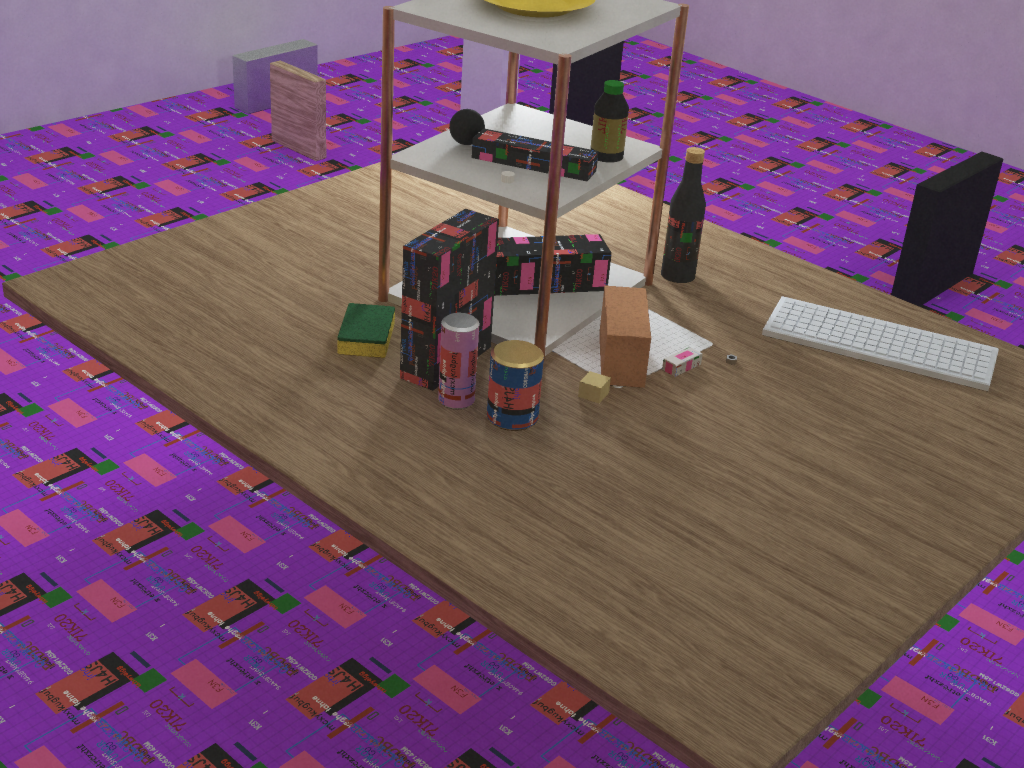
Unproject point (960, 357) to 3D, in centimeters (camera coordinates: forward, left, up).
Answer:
(216.4, -70.9, 4.2)

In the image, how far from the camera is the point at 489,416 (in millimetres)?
1937

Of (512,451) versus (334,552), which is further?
(334,552)

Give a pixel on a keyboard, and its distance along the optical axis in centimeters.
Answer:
(883,343), 218.7 centimeters

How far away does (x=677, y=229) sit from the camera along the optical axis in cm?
231.4

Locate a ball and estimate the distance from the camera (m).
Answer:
[465,126], 2.138 m

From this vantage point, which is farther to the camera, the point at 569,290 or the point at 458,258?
the point at 569,290

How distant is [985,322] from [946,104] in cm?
154.6

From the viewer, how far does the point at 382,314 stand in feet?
7.00

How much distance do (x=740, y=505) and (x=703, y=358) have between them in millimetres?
386

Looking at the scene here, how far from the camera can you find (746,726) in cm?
146.6

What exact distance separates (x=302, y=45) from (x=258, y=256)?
3055 mm

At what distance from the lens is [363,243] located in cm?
241.4

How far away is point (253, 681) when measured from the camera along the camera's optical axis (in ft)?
8.49

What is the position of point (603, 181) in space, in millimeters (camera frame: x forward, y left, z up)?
(2086, -139, 309)

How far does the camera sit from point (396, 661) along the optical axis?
104.68 inches

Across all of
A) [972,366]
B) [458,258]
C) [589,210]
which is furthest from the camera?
[589,210]

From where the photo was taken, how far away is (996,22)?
197.95 inches

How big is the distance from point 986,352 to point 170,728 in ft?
5.11
